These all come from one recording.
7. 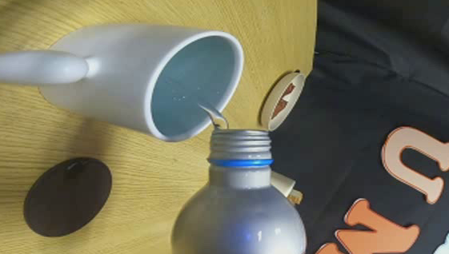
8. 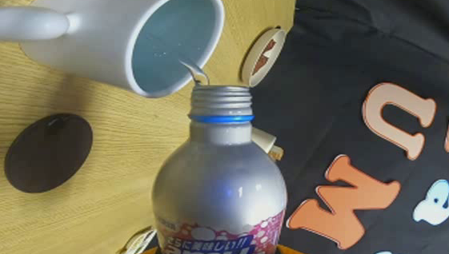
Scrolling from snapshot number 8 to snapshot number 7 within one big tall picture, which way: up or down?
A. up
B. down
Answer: A. up
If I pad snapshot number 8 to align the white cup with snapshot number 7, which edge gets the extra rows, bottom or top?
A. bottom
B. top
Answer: B. top
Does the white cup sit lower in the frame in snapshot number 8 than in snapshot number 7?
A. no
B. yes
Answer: A. no
